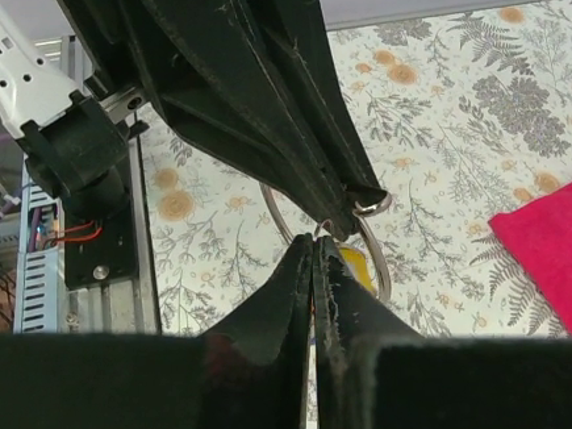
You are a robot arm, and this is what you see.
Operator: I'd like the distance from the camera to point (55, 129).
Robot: 44.2 centimeters or so.
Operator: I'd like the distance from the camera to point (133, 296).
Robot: 52.4 centimeters or so.
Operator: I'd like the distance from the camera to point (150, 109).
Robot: 66.1 centimeters or so.
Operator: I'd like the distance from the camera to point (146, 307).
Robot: 51.8 centimeters or so.
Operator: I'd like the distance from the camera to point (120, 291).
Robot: 52.7 centimeters or so.
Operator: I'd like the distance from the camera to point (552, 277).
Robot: 51.1 centimeters or so.
